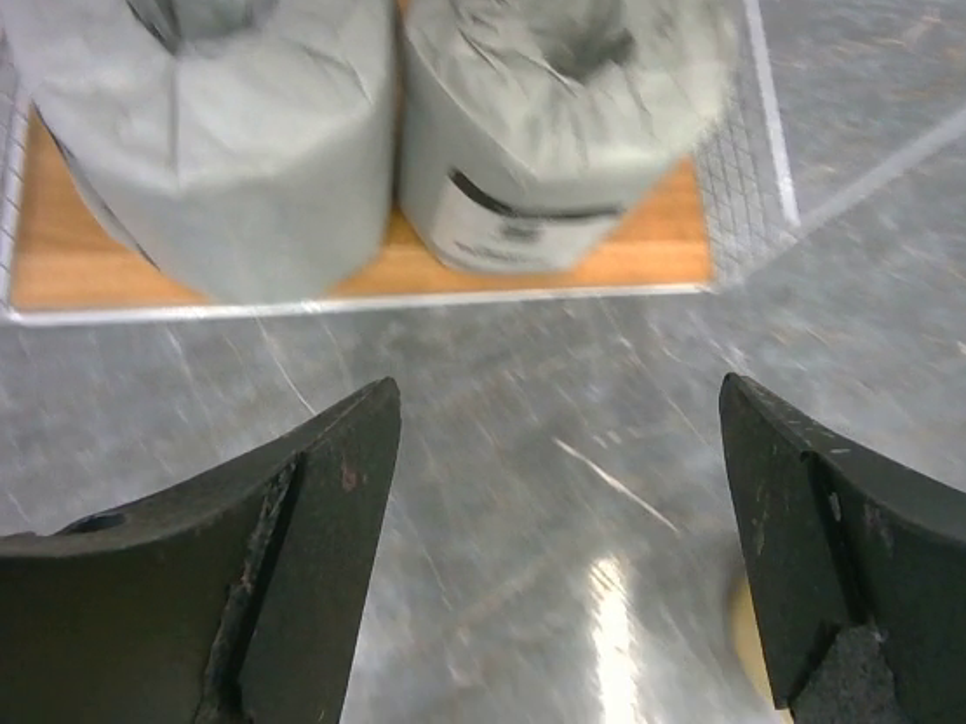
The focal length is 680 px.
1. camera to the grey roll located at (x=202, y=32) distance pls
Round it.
19 cm.
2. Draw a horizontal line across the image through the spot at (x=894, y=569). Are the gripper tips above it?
Yes.
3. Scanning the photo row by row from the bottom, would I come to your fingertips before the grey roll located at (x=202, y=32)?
Yes.
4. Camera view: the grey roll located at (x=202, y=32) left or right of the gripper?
The grey roll located at (x=202, y=32)? left.
